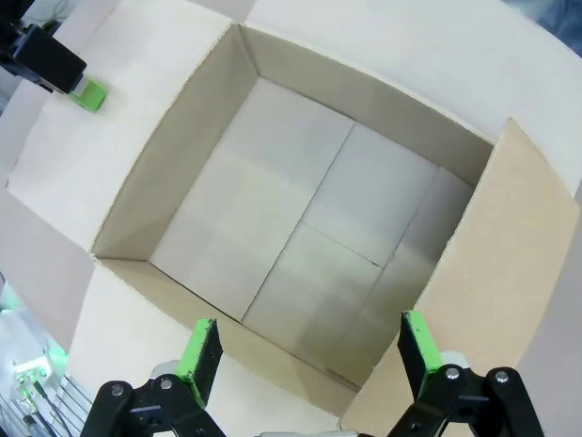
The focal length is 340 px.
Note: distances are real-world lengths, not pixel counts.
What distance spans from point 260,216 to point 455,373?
0.288m

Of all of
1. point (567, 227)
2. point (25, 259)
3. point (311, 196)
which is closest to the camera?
point (567, 227)

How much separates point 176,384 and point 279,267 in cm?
26.3

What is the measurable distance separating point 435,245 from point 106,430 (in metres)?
0.315

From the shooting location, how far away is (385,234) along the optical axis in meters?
0.334

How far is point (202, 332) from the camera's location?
0.409 feet

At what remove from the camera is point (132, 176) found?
0.274 metres

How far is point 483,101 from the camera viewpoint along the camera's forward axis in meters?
0.224

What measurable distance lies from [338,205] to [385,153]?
0.073 metres

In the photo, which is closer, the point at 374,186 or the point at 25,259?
the point at 374,186

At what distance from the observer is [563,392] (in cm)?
26.6

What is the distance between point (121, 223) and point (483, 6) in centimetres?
38.3

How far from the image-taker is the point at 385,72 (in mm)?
245

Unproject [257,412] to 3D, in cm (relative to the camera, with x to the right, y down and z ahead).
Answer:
(-2.8, 15.7, 24.7)

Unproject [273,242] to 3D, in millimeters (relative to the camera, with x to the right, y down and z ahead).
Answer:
(-19, 25, 356)

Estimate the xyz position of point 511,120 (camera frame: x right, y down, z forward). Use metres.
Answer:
(0.150, -0.068, 0.193)

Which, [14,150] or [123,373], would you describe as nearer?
[123,373]

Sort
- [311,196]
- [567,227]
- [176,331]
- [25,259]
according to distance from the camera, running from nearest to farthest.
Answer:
[567,227] < [176,331] < [311,196] < [25,259]

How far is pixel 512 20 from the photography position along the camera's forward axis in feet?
0.707

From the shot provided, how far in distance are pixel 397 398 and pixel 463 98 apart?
0.217 metres

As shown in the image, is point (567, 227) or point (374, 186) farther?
point (374, 186)

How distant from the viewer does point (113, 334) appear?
297 mm

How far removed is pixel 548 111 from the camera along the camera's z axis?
208 millimetres
